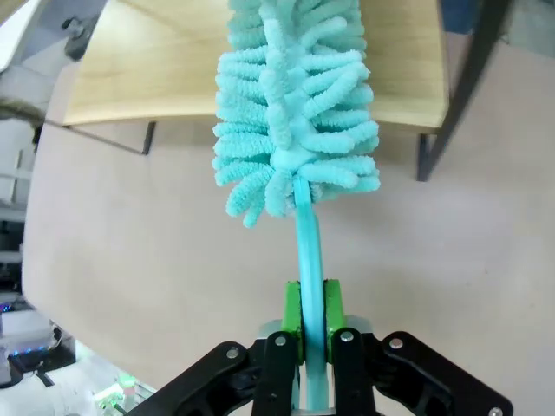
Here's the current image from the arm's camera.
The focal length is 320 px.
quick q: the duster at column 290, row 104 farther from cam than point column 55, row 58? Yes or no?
no

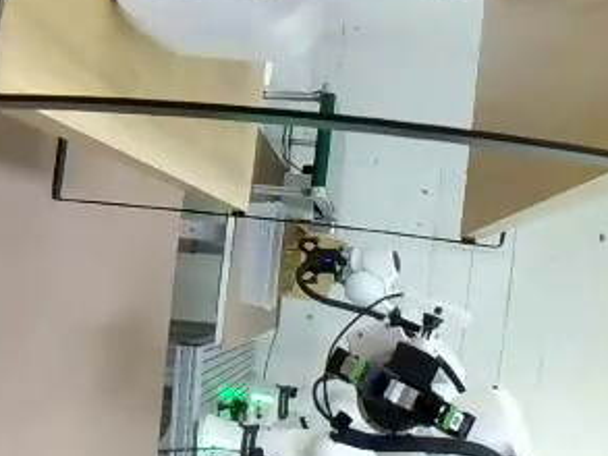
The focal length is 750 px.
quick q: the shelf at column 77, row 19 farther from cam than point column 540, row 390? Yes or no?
no

